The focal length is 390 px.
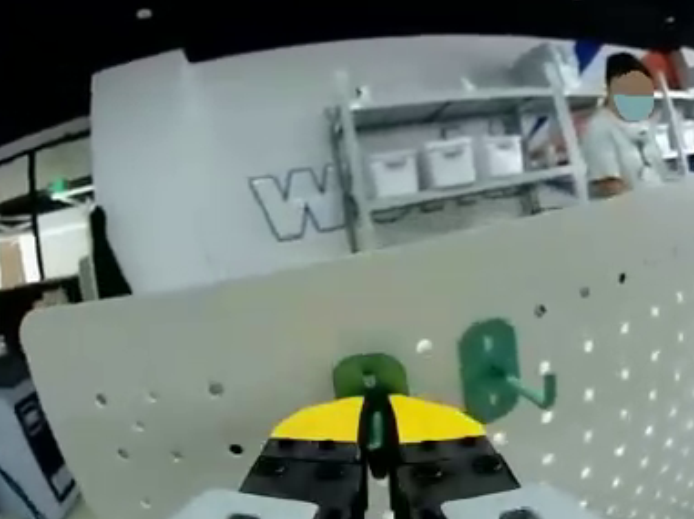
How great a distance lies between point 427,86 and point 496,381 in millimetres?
2842

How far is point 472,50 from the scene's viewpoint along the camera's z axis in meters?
2.632

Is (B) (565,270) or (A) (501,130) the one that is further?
(A) (501,130)

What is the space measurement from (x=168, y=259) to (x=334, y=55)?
6.059ft

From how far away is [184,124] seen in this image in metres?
2.372

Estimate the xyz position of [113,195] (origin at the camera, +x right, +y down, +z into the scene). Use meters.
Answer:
(-1.587, -0.386, 2.258)

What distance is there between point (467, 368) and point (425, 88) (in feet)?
9.297

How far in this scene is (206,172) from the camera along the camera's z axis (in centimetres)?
243.9

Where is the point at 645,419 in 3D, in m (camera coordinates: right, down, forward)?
(0.165, 0.097, 0.157)

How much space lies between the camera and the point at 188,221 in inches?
93.95

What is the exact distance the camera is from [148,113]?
2311 millimetres

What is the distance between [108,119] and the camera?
2246mm

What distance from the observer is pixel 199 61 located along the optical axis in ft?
7.955

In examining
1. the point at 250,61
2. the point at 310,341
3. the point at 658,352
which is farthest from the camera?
the point at 250,61

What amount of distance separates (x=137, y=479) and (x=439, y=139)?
9.386 feet

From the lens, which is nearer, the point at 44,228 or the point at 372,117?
the point at 372,117

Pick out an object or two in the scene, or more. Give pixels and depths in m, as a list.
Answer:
- pegboard [636, 354]: 0.152 m

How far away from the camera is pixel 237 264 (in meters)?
2.497
